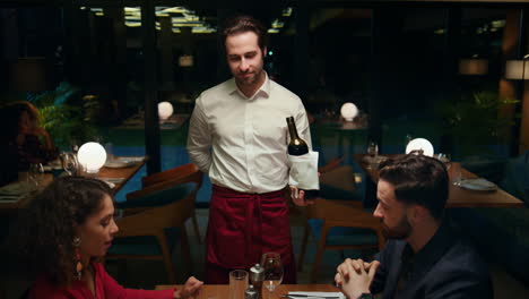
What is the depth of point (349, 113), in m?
6.152
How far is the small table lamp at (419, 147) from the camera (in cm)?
463.5
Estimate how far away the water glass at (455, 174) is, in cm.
447.7
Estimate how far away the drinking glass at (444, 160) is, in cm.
464.1
